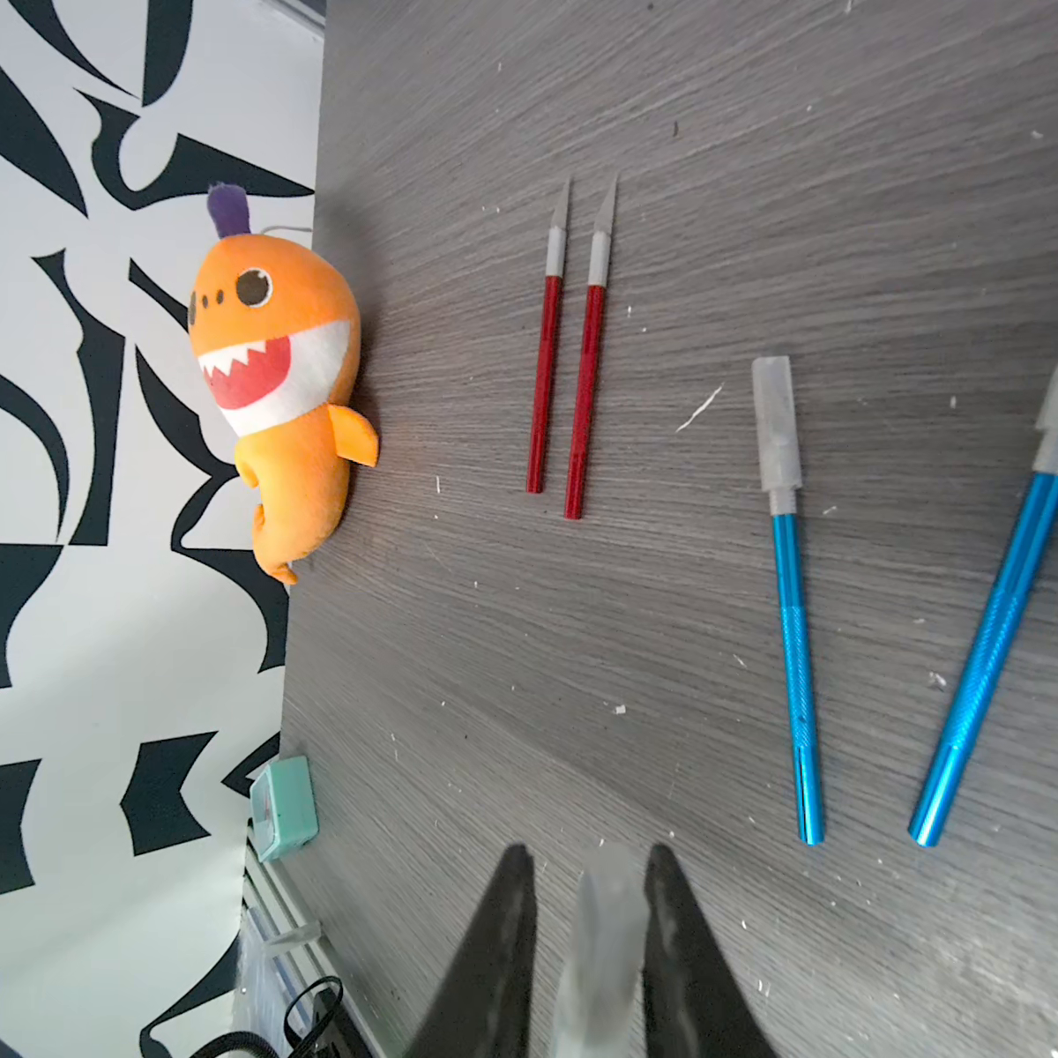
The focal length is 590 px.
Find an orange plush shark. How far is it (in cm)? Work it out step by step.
Location: (271, 306)
Opposite edges: (213, 396), (359, 353)
Apparent span = sqrt((359 - 213)**2 + (396 - 353)**2) = 152 px
Real span ~ 9.7 cm
Distance from the camera = focal length * real span / apparent span = 590 * 9.7 / 152 = 37.7 cm
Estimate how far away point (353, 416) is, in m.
0.409
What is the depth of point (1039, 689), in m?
0.147
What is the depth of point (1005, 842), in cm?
15.0
